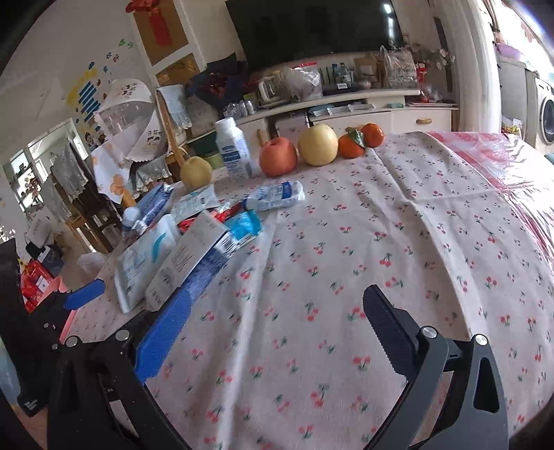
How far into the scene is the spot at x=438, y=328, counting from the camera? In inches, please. Around 4.9 in.
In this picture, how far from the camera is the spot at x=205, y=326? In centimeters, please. About 19.7 cm.
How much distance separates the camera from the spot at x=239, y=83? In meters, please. The depth is 1.235 m.
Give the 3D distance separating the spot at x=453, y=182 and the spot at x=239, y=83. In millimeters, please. ~1482 mm
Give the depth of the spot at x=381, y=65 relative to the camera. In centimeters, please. That's 102.3 cm.
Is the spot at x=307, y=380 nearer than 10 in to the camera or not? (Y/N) Y.
